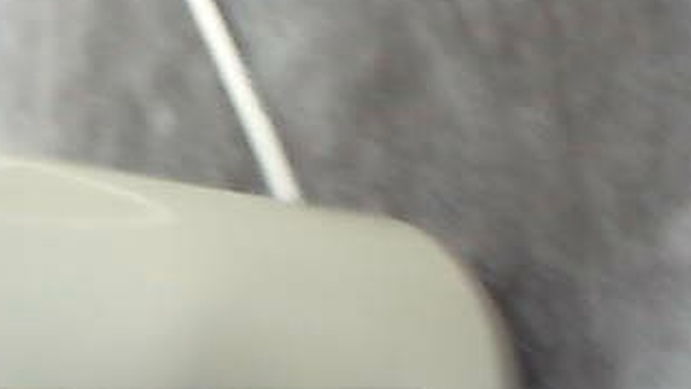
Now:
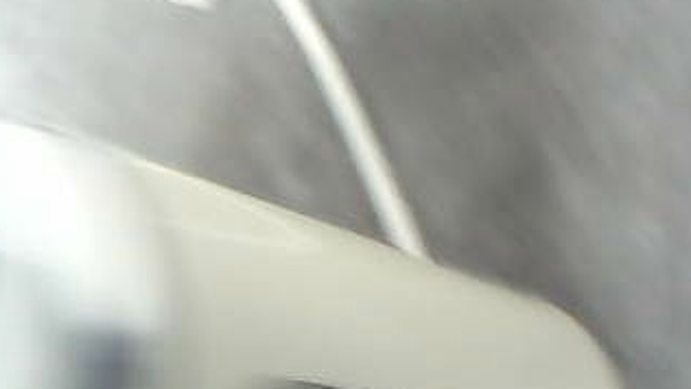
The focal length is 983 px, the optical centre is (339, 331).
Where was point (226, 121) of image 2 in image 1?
[92, 48]
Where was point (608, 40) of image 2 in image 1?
out of view
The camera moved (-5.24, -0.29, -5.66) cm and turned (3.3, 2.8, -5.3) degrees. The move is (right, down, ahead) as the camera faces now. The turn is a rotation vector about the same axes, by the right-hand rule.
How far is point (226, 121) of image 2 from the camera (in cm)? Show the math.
In image 1: (92, 48)
Lens distortion: small
Without the rotation = (92, 48) rotated by (-3.3, -2.8, 5.3) degrees = (69, 81)
Parallax in x = 69 - 226 = -157 px
Pixels from centre = 69 - 339 = -270 px
Depth = (focal length × move right - pixels from centre × move ahead) / parallax = (983 × (-5.24) - (-270) × (-5.66)) / (-157) = (-5150.92 - 1528.2) / (-157) = -6679.12 / (-157) = 42.5 cm
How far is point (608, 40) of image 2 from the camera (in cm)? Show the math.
In image 1: out of view, so can't triangulate
Depth by eye ≈ 30.2 cm
